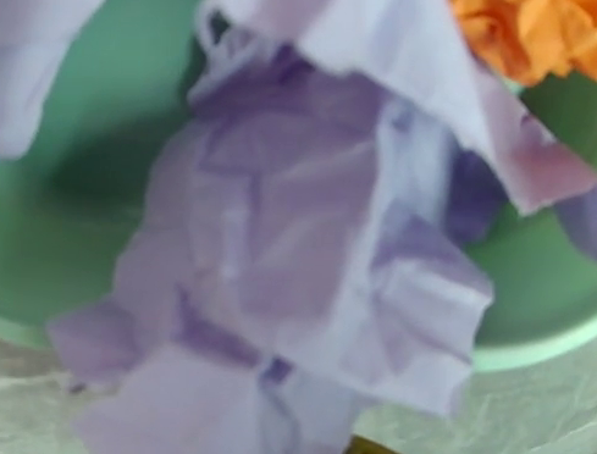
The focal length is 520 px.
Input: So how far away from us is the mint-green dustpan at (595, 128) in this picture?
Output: 0.077 metres
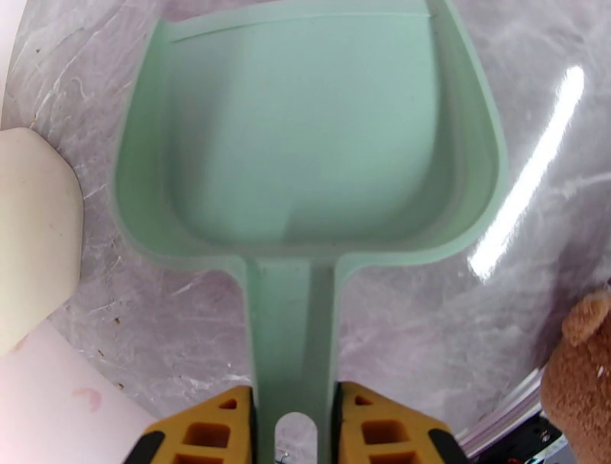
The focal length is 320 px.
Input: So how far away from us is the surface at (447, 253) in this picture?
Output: 0.076 metres
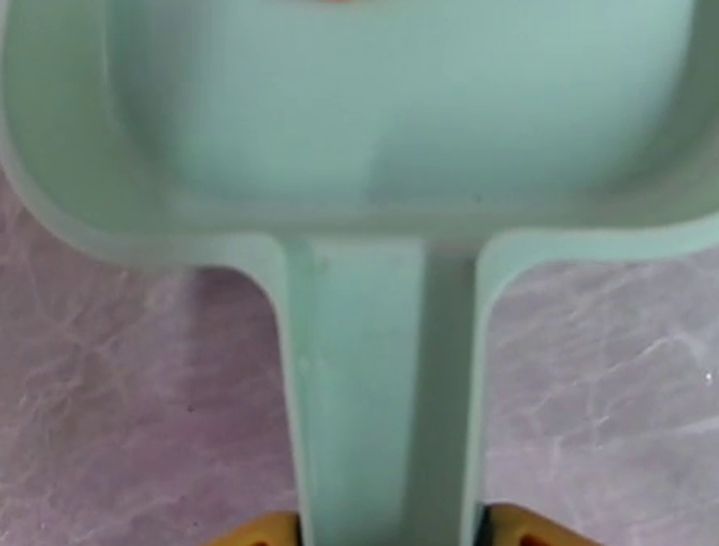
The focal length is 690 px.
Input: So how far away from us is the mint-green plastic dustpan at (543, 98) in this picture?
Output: 0.106 metres
